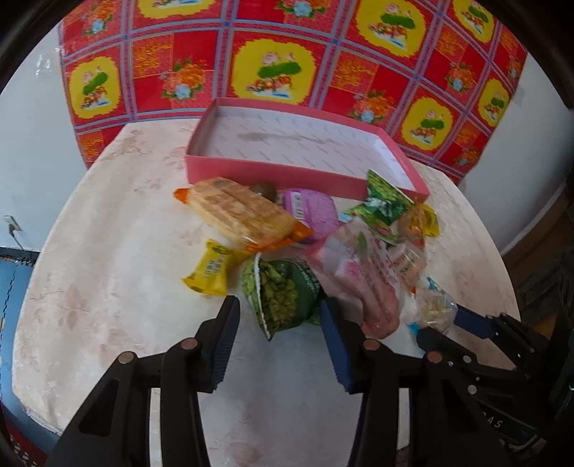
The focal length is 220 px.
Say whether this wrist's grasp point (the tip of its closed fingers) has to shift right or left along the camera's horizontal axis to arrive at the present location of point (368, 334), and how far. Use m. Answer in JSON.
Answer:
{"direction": "right", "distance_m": 0.051}

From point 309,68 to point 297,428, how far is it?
0.385 metres

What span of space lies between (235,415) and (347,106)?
1.289ft

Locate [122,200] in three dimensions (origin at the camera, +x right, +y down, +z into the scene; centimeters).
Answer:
(-14.6, -4.2, 16.6)

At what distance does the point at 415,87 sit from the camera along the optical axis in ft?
0.782

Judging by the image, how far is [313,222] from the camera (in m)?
0.170

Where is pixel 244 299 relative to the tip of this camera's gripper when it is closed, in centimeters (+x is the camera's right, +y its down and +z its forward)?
(-2.2, 0.1, 1.0)

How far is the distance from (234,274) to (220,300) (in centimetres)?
2.0

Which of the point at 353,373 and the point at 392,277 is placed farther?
the point at 392,277

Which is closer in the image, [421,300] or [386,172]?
[421,300]

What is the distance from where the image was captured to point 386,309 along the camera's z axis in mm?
112

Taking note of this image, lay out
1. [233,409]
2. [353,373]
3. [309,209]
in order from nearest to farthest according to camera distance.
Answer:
[353,373] < [233,409] < [309,209]

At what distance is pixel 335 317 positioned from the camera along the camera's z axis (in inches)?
3.70

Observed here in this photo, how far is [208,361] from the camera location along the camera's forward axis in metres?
0.070

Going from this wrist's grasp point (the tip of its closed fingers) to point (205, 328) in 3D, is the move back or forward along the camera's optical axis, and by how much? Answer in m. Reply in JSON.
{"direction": "back", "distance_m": 0.044}

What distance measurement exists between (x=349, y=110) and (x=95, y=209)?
0.368 m

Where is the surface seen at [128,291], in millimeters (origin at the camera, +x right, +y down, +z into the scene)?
(-103, 33, 125)

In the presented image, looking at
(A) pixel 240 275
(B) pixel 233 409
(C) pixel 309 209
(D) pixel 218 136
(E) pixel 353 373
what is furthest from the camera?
(D) pixel 218 136

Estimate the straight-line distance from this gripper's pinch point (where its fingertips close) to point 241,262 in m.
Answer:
0.036

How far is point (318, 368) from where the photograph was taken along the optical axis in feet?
0.402

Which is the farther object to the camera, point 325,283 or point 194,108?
point 194,108

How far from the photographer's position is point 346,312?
0.109 metres

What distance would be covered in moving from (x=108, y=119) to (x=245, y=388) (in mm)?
416

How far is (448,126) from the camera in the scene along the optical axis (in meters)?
0.286

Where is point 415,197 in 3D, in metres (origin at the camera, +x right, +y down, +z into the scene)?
(0.164, -0.057, 0.221)

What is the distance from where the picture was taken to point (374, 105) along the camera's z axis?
0.280 metres

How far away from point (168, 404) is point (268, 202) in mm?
141
